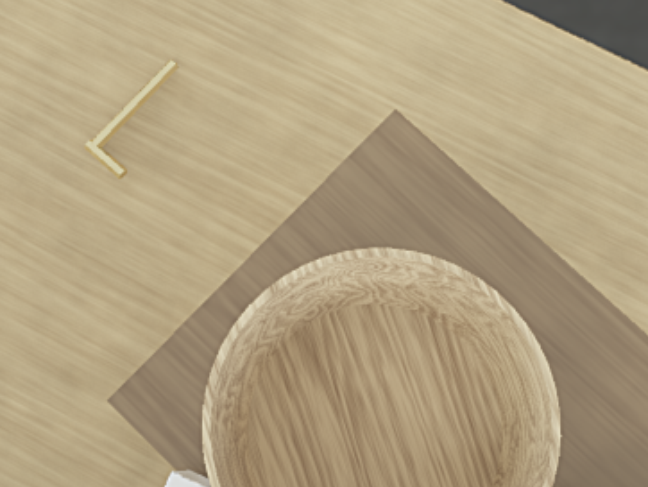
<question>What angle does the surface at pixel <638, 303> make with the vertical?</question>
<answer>90°.</answer>
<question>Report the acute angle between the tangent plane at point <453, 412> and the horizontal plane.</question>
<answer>0°.</answer>
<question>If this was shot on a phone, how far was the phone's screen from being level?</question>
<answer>12°.</answer>
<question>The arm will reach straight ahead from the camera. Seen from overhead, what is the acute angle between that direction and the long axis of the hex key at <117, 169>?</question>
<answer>46°.</answer>
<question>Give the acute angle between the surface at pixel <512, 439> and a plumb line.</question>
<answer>9°.</answer>
